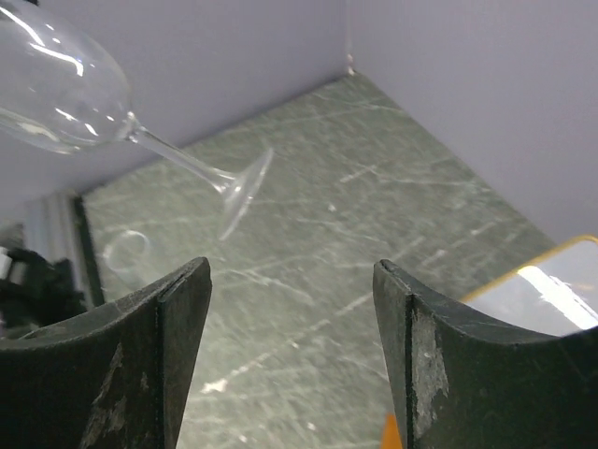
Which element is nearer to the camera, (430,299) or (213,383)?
(430,299)

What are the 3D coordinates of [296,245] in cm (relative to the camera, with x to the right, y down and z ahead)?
(-1.7, 4.2, 65.4)

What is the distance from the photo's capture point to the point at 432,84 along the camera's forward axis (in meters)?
0.695

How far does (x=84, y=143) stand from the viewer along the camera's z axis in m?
0.212

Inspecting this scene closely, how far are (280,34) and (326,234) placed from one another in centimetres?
45.3

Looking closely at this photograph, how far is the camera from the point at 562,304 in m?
0.446

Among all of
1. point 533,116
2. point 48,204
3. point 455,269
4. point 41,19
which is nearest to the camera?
point 41,19

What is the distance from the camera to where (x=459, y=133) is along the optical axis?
68.6 centimetres

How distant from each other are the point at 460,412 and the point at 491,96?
0.616 meters

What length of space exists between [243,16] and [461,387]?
0.798 metres

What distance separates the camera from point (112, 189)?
2.572 ft

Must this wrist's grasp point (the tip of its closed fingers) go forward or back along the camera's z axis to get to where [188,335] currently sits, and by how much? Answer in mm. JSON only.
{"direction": "back", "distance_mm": 33}

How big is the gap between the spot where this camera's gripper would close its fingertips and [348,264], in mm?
482

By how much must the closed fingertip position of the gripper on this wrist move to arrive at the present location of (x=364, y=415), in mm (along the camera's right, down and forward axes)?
(83, 246, 345)

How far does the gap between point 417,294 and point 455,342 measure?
3.0cm

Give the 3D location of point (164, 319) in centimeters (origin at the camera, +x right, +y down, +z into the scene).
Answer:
(-3.7, 2.5, 9.5)

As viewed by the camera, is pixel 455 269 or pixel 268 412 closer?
pixel 268 412

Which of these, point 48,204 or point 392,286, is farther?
point 48,204

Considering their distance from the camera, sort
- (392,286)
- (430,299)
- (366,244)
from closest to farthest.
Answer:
1. (430,299)
2. (392,286)
3. (366,244)

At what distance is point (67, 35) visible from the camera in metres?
0.200

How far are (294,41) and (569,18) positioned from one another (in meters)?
0.539

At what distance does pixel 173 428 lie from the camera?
0.104m

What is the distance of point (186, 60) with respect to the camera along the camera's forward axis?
2.382 ft

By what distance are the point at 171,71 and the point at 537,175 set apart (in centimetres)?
68.9

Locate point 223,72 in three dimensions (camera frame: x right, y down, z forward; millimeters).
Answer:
(-176, -320, 784)

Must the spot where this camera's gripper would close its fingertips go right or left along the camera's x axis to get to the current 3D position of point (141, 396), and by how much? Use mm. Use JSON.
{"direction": "left", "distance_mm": 34}

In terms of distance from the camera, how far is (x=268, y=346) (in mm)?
560
